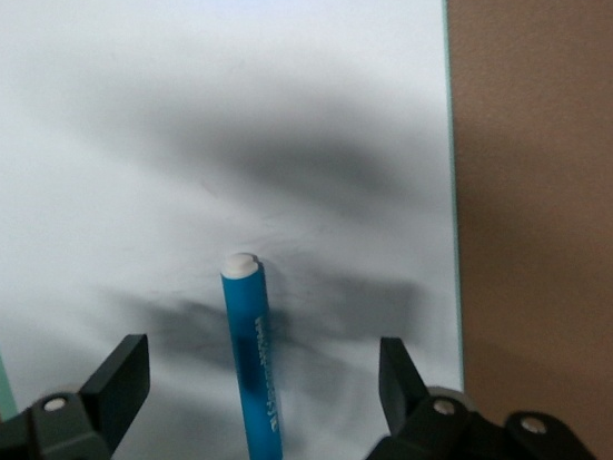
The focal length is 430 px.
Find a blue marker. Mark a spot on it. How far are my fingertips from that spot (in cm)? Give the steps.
Where the fingertips would meet: at (268, 351), depth ≈ 16.4 cm
Blue marker: at (243, 273), depth ≈ 17.3 cm
Ahead = object depth − fingertip depth = 17.3 − 16.4 = 0.9 cm
Right of the fingertips ≈ -1.1 cm
Down from the fingertips ≈ -2.8 cm
Distance = √(ahead² + right² + down²) = √(0.9² + (-1.1)² + (-2.8)²) = 3.1 cm
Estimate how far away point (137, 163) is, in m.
0.18
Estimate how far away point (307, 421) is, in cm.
19.9
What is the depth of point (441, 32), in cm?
15.7
